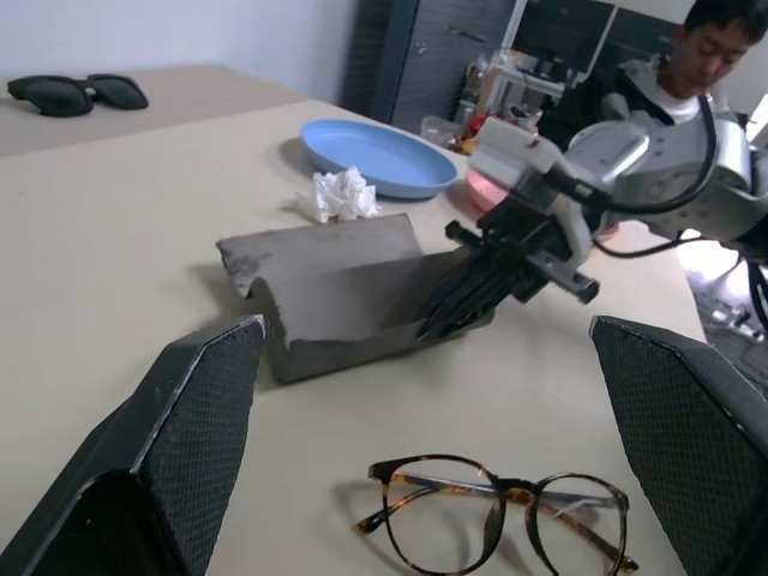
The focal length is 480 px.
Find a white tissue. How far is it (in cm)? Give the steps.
Pixel: (342, 195)
Edge pixels: (297, 199), (375, 191)
Apparent size = √((375 − 297)² + (199 − 191)²) = 78 px
Physical size ≈ 7.6 cm
Distance from the camera = focal length × physical size ÷ apparent size = 480 × 7.6 ÷ 78 = 46.8 cm
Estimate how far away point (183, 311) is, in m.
0.28
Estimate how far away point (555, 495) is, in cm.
23.1
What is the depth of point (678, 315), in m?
0.45
